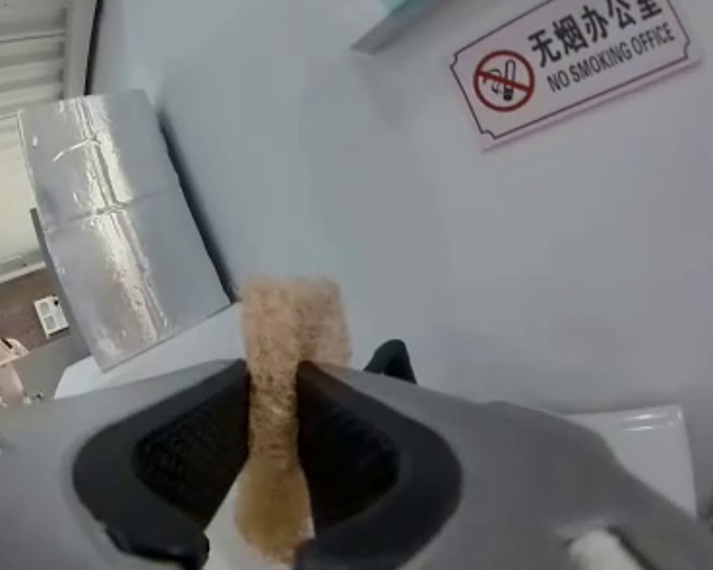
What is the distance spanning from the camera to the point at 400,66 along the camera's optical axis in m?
0.305

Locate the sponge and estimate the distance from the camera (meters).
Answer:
(287, 357), 0.107 meters

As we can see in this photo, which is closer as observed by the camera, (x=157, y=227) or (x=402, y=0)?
(x=402, y=0)

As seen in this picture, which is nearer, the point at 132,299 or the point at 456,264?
the point at 456,264

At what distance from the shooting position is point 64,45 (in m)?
0.720

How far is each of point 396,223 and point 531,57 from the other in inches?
10.34

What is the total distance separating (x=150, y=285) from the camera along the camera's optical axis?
573 mm

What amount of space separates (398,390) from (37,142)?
843mm

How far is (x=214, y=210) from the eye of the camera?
65.4 cm

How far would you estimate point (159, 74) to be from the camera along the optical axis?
555 mm

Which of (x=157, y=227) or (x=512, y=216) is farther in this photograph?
(x=157, y=227)

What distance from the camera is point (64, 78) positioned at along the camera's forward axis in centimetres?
89.6

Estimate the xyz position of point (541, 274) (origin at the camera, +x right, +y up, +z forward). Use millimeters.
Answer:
(220, 4, 341)

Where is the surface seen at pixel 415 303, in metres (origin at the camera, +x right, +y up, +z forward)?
(0.088, -0.028, 0.457)

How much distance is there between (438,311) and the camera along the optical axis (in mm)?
442

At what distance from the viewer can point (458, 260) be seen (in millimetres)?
393

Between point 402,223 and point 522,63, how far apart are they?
0.806 feet

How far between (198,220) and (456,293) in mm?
680
